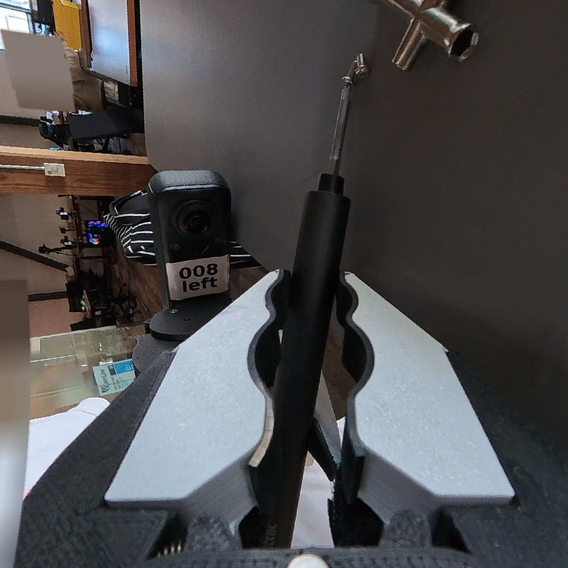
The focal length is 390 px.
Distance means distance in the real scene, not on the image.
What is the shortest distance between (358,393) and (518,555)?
0.039 m

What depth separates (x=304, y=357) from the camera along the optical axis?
0.137 m

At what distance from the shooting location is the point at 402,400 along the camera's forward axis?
78mm

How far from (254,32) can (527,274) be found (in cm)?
18.1

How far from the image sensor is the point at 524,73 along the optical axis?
91mm

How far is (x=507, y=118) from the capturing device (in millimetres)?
96

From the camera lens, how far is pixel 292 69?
0.178m

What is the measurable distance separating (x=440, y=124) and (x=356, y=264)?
58 millimetres

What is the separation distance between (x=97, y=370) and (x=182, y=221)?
345.3cm

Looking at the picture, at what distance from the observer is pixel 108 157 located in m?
3.339

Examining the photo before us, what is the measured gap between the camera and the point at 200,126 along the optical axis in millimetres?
287

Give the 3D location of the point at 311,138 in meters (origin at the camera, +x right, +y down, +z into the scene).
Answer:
(0.013, -0.061, 0.170)

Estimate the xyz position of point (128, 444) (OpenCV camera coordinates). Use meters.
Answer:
(-0.028, 0.030, 0.073)

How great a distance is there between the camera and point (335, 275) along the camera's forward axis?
139mm

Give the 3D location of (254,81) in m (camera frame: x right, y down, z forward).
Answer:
(-0.014, -0.103, 0.210)

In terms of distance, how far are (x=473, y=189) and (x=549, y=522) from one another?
0.081m

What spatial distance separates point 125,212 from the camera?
1385mm
